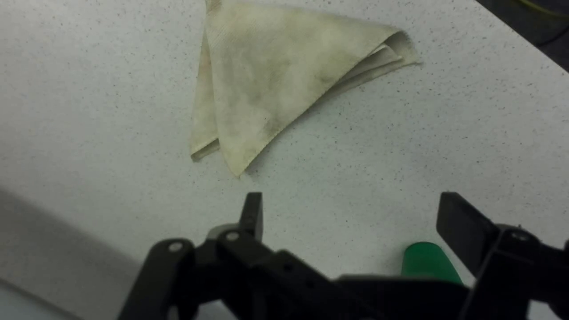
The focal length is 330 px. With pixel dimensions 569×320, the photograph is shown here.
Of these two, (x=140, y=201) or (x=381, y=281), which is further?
(x=140, y=201)

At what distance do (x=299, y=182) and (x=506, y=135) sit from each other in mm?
236

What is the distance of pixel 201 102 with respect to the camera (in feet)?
1.259

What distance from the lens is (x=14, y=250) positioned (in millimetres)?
625

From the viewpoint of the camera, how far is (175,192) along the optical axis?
47.5 centimetres

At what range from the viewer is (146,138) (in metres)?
0.432

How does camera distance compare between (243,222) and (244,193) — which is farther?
(244,193)

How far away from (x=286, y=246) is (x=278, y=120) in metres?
0.213

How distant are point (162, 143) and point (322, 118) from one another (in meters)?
0.215

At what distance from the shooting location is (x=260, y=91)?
1.166 feet

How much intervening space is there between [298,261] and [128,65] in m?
0.367

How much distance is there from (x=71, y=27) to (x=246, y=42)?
0.674 feet

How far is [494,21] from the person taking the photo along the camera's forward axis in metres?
0.292

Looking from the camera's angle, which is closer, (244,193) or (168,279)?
(168,279)

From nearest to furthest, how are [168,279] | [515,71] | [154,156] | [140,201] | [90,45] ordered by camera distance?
[168,279] < [515,71] < [90,45] < [154,156] < [140,201]

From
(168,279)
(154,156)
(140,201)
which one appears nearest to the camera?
(168,279)

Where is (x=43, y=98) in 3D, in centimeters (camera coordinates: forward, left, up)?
(42.8, 31.8, 8.2)

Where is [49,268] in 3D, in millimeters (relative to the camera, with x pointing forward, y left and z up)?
(635, 459, -211)

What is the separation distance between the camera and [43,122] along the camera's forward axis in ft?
1.477

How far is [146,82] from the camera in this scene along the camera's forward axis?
0.387 metres

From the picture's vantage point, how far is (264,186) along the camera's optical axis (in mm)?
440

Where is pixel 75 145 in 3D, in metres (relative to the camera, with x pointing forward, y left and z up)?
(0.461, 0.297, 0.021)
